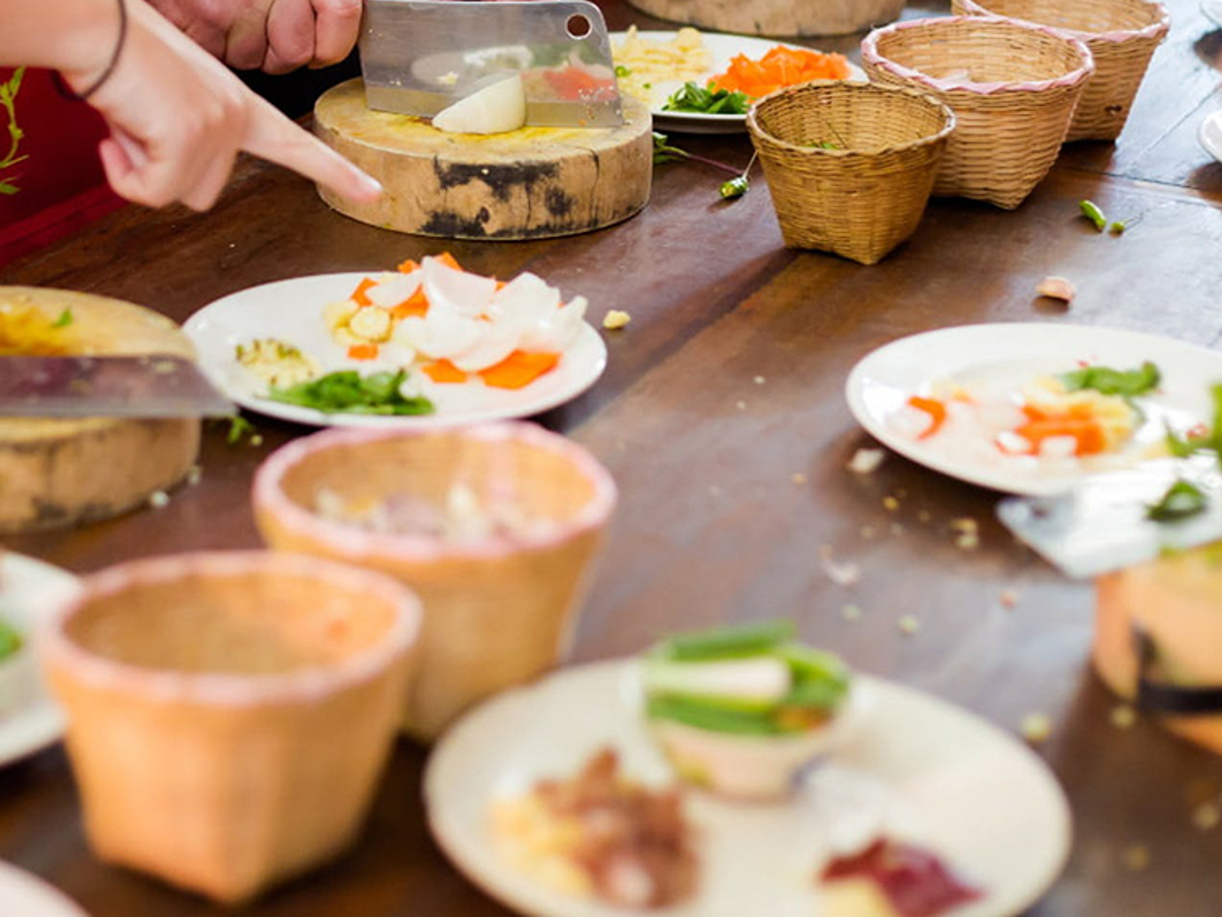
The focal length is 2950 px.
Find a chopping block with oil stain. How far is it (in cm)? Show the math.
Pixel: (488, 173)
Edges: (320, 134), (648, 186)
Span in the image = √((648 − 320)² + (186 − 134)²) = 332 px
True span ≈ 21.2 cm
Depth = focal length × true span / span in the image = 2950 × 21.2 / 332 = 188.4 cm
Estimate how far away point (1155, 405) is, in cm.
156.6
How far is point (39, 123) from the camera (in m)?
2.313
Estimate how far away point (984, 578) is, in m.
1.420
